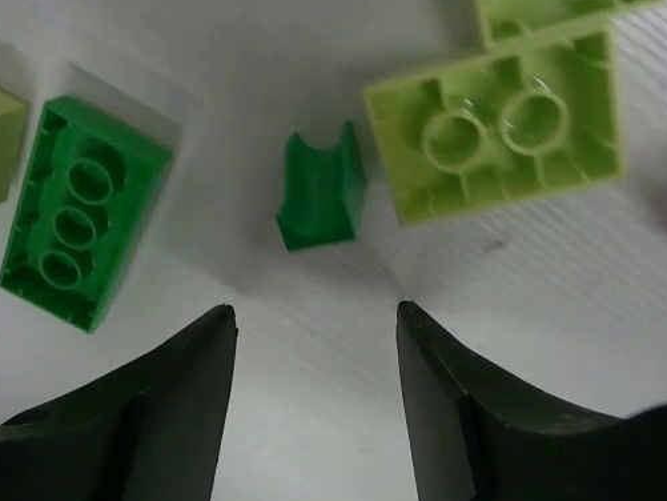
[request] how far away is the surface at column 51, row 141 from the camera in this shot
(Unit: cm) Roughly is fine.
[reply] 14cm
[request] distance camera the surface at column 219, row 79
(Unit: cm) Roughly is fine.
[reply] 13cm
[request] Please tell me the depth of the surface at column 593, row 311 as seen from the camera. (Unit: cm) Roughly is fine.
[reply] 15cm
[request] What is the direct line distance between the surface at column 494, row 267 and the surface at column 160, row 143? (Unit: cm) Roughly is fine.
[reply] 10cm
